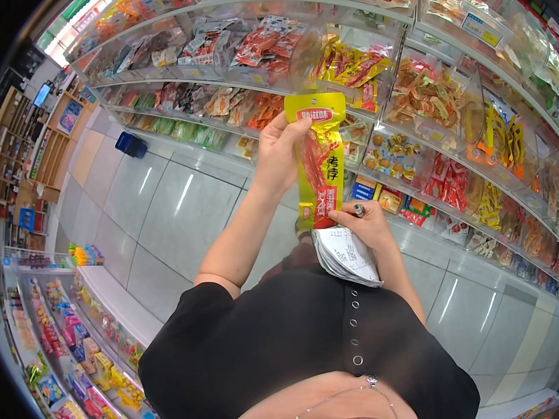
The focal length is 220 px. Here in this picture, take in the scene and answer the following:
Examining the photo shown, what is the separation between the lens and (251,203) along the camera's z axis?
30.5 centimetres

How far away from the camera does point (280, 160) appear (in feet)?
0.890

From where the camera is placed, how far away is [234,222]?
12.76 inches

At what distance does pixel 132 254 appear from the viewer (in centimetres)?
148.2

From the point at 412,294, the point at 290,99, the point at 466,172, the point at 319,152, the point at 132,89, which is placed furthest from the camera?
the point at 132,89

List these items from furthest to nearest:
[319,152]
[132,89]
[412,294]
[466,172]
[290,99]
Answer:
[132,89] > [466,172] > [412,294] > [319,152] > [290,99]

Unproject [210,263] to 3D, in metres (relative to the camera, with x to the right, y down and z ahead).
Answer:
(-0.119, 0.090, 0.346)

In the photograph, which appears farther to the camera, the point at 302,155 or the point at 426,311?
the point at 426,311

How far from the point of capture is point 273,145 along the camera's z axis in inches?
10.41

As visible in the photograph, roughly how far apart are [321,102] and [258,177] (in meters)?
0.130

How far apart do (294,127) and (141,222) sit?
5.807 feet

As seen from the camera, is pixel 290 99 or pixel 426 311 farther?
pixel 426 311

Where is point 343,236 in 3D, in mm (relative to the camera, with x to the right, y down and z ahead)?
(102, 43, 332)

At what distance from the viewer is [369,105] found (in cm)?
49.3

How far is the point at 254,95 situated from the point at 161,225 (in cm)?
119.9

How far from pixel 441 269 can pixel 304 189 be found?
1369mm

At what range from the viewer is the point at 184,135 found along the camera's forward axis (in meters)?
1.176

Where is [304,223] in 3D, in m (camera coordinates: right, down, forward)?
(0.047, 0.027, 0.397)

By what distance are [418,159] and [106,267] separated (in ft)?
8.161

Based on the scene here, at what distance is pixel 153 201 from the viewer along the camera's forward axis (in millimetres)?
1565

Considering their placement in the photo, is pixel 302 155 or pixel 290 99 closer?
pixel 290 99

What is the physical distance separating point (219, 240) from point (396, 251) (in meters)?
0.305

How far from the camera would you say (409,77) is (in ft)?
1.481
